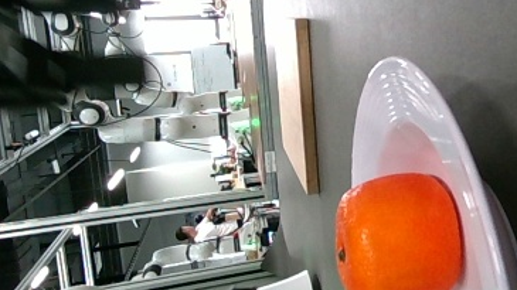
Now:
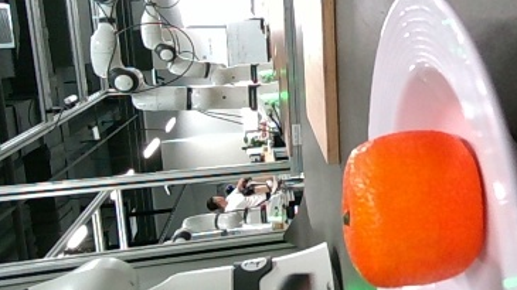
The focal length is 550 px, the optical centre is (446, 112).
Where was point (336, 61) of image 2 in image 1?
[312, 96]
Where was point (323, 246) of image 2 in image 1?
[304, 274]
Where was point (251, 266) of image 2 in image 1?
out of view
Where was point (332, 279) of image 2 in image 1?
out of view
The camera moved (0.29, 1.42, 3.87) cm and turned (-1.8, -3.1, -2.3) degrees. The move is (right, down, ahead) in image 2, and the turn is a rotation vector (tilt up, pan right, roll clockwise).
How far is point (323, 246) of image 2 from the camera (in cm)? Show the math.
Match in image 1: (304, 274)
Lens distortion: small
Without the rotation = (304, 274) rotated by (1.8, 3.1, 2.3) degrees = (331, 248)
Disparity in x = 331 - 323 = 8 px, too small to triangulate
Depth by eye: about 84.5 cm
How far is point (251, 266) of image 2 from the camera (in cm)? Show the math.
Match in image 1: out of view, so can't triangulate
Depth by eye: about 80.1 cm
